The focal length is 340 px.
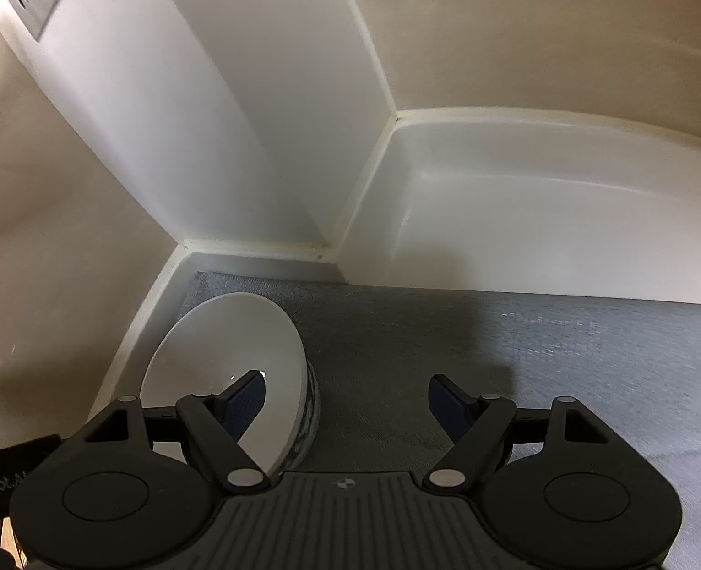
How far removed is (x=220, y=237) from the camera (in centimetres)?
22.2

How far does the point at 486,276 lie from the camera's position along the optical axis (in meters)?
0.18

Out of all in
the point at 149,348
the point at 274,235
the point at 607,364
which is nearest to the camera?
the point at 607,364

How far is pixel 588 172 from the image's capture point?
0.19 m

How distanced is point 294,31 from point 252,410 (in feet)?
0.56

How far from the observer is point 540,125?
18.8cm

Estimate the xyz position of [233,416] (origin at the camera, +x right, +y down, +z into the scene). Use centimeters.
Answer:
(-3.8, 4.2, 9.8)

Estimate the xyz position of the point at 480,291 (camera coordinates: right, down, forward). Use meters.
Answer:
(0.070, 0.003, 0.174)

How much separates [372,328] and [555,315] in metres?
0.10

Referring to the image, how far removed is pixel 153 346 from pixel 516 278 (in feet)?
0.84

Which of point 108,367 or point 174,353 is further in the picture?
point 108,367

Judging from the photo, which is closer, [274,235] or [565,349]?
[565,349]

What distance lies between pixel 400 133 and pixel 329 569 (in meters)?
0.25

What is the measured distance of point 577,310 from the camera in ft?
0.48

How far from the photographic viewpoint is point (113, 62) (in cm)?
10.6

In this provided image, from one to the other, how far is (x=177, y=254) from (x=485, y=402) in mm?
247

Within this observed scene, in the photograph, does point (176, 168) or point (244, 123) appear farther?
point (176, 168)

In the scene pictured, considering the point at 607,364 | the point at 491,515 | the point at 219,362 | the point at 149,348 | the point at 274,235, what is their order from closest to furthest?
the point at 491,515
the point at 607,364
the point at 219,362
the point at 274,235
the point at 149,348

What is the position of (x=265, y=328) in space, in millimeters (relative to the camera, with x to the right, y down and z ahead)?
(-39, 20, 154)

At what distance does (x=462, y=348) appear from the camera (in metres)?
0.16

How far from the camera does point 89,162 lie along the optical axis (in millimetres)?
176

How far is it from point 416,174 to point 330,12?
0.451 ft

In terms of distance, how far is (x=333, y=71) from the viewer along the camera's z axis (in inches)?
6.39
